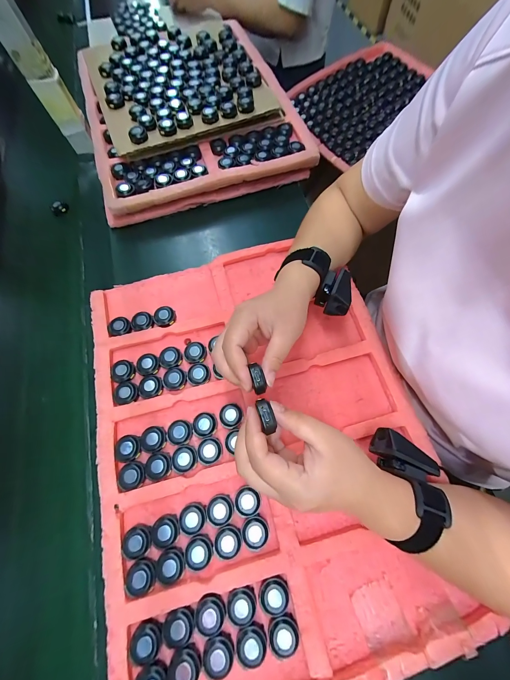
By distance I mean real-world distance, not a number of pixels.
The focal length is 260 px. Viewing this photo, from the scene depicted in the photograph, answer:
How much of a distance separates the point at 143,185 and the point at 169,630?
57.8 cm

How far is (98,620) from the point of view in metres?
0.281

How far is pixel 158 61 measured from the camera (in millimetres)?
505

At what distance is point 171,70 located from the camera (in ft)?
1.647

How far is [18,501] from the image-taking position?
84.9 centimetres

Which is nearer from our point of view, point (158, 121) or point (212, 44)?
point (158, 121)

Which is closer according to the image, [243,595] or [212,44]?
[243,595]

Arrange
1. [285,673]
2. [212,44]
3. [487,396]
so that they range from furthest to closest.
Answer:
[212,44]
[285,673]
[487,396]

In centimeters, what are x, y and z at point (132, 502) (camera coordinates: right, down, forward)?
(-13.7, 18.2, 28.9)

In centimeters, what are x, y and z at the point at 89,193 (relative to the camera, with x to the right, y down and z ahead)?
(-30.8, -27.4, 48.2)

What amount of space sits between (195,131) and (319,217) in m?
0.282

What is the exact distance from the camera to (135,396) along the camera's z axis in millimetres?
332

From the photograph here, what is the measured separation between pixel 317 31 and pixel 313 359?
40.31 inches

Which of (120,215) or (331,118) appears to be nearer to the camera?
(120,215)

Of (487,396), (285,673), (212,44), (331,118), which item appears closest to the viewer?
(487,396)

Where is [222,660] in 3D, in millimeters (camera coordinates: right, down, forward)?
(-30, 299, 241)

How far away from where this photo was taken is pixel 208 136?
0.458 meters

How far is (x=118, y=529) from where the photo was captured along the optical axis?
0.914 ft

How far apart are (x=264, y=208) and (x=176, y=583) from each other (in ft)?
1.864

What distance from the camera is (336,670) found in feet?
0.785

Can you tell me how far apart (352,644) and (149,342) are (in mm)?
398

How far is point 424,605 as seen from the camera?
0.259m

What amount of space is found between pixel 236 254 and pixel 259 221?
0.448 ft
